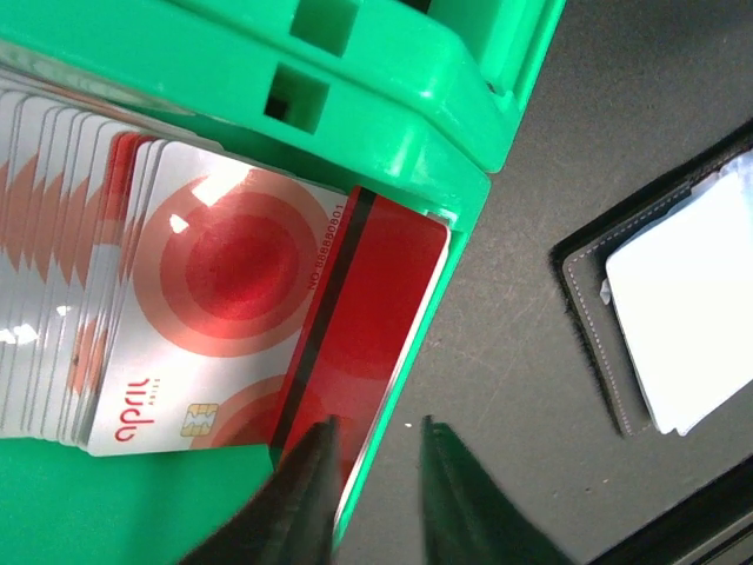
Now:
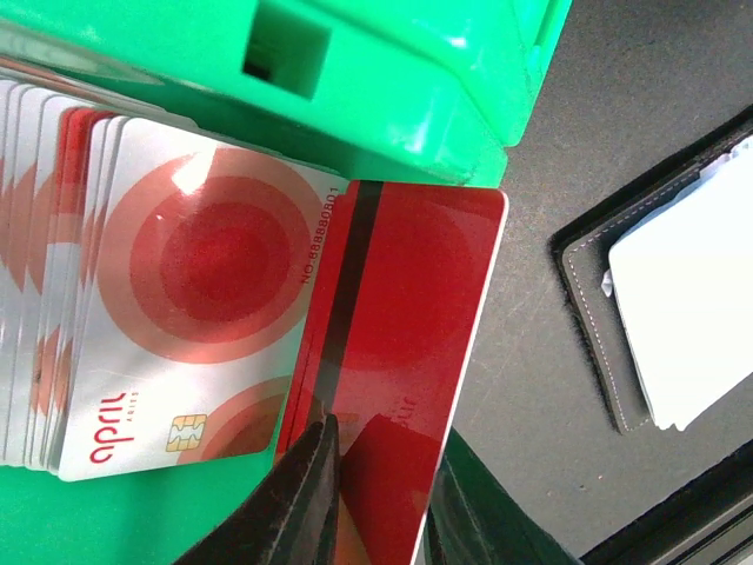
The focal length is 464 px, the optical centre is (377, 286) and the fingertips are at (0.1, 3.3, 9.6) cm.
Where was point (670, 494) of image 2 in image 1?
[678, 502]
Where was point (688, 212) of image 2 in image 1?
[683, 226]
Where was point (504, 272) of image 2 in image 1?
[508, 280]
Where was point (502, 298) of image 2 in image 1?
[507, 304]
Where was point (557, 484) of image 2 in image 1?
[563, 486]
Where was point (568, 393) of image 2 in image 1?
[572, 396]
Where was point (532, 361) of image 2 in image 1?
[536, 365]
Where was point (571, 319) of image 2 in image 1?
[572, 325]
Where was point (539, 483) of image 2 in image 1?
[545, 484]
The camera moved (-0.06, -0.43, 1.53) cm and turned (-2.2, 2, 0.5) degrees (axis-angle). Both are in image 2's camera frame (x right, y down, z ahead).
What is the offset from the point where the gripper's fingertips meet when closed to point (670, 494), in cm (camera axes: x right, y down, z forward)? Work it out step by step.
Same point in image 1: (678, 502)
Lens distortion: small
With the camera's turn undone = (678, 502) rotated by (2.2, -2, -0.5) degrees = (653, 474)
Shift in y = 474 − 494 = -20 px
Pixels from centre = 474 − 286 = 188 px
Depth = (focal length × move down − pixels from centre × move ahead) / shift = (464 × (-0.43) − 188 × 1.53) / (-20) = (-199.52 − 287.64) / (-20) = -487.16 / (-20) = 24.4 cm
Right of the camera ≈ 15.6 cm
Down from the camera ≈ 11.1 cm
Offset = (right, down, depth) − fingertips = (15.6, 11.1, 24.4) − (0.1, 3.3, 9.6) = (15.5, 7.8, 14.8) cm
Between the fingers? no
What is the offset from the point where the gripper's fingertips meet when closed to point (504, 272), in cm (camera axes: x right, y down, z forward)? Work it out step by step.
Same point in image 1: (508, 280)
Lens distortion: small
With the camera's turn undone = (508, 280) rotated by (2.2, -2, -0.5) degrees = (491, 261)
Shift in x = 491 − 504 = -13 px
Pixels from centre = 491 − 377 = 114 px
Depth = (focal length × move right − pixels from centre × move ahead) / shift = (464 × (-0.06) − 114 × 1.53) / (-13) = (-27.84 − 174.42) / (-13) = -202.26 / (-13) = 15.6 cm
Right of the camera = (x − centre x) × depth / focal length = (504 − 377) × 15.6 / 464 = 4.3 cm
Down from the camera = (y − centre y) × depth / focal length = (272 − 286) × 15.6 / 464 = -0.5 cm
Offset = (right, down, depth) − fingertips = (4.3, -0.5, 15.6) − (0.1, 3.3, 9.6) = (4.2, -3.8, 6.0) cm
Between the fingers? no
